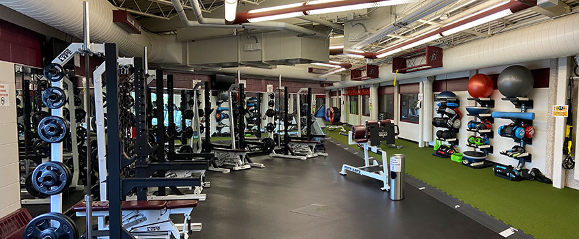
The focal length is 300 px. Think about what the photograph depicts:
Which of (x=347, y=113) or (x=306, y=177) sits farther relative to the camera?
(x=347, y=113)

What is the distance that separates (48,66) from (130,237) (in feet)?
5.48

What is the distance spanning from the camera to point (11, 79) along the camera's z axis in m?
3.46

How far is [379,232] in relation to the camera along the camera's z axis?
354 centimetres

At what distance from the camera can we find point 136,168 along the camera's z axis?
12.9ft

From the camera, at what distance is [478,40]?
5.86 meters

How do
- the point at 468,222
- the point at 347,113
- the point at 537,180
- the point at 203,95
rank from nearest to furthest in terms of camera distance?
the point at 468,222, the point at 537,180, the point at 203,95, the point at 347,113

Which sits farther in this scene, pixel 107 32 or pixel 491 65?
pixel 491 65

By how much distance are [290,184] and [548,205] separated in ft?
12.8

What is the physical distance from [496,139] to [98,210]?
7.58m

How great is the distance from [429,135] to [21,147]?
9.55 meters

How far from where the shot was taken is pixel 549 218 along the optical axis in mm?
3854

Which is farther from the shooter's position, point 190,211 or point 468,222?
point 468,222

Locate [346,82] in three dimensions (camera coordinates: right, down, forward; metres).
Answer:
(2.54, -1.63, 13.48)

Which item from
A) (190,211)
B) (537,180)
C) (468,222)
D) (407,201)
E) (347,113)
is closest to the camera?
(190,211)

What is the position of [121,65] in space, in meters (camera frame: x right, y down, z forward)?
(-2.14, -0.69, 3.85)

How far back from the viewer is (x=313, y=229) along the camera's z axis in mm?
3660

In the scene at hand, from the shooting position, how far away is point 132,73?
17.0ft

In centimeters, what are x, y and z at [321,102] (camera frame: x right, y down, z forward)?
(210, -108, 1955)

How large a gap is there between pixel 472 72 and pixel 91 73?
8.31m

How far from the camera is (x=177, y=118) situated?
11.1m

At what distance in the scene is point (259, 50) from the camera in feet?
20.2

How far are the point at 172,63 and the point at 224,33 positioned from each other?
65.3 inches
